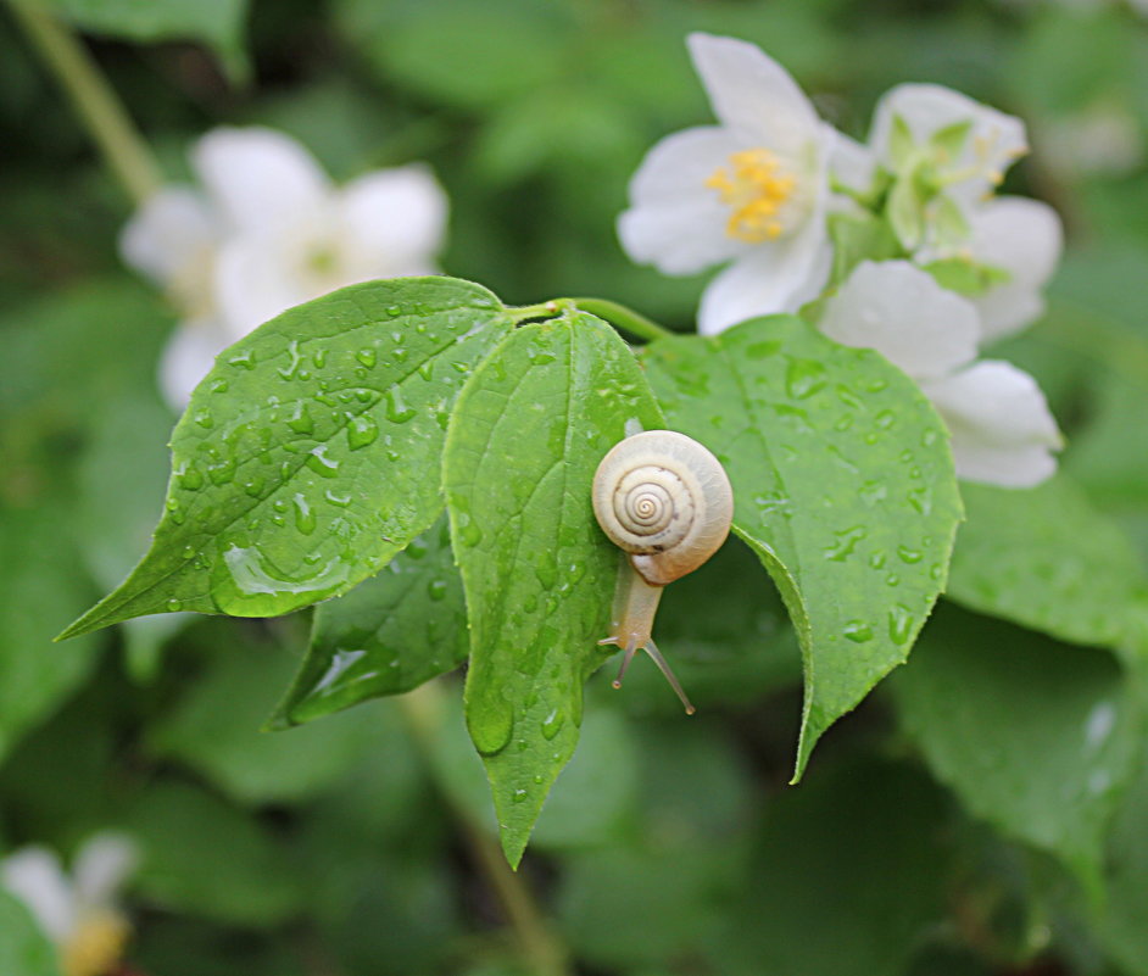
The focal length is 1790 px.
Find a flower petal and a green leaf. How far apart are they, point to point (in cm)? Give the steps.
Flower petal: at (903, 318), depth: about 18.9 cm
Green leaf: at (536, 542), depth: about 16.0 cm
Gap across the image: about 4.4 cm
Depth gap = 18.9 - 16.0 = 2.9 cm
Straight-line distance = sqrt(gap across the image^2 + depth gap^2) = sqrt(4.4^2 + 2.9^2) = 5.3 cm
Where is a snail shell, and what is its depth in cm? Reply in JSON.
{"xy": [663, 503], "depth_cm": 15.9}
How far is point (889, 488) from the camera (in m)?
0.173
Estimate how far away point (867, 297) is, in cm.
18.9
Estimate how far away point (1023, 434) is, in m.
0.194
